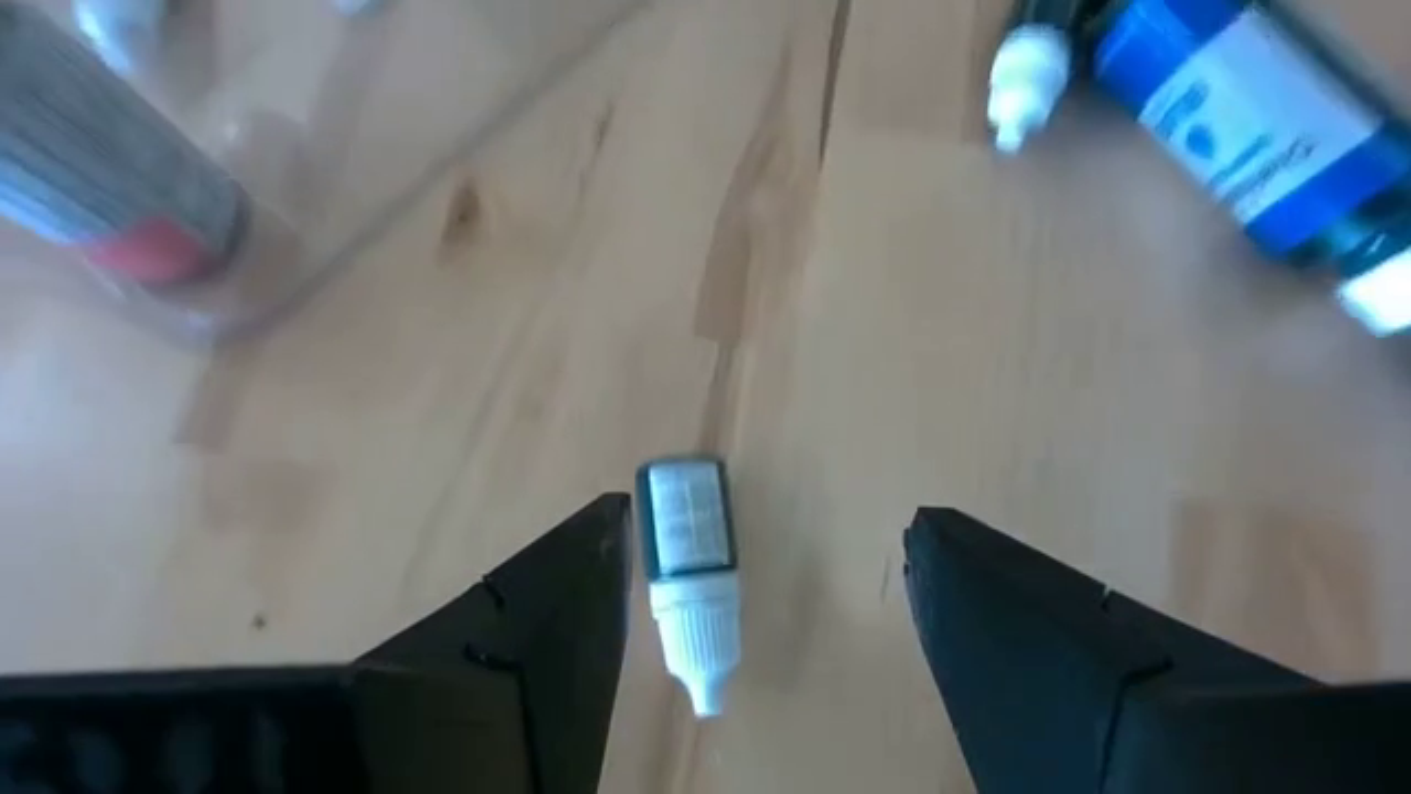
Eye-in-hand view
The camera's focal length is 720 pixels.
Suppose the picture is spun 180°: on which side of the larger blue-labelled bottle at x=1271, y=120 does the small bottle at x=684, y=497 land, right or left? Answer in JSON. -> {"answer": "right"}
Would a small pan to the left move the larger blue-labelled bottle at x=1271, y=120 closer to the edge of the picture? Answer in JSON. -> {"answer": "yes"}
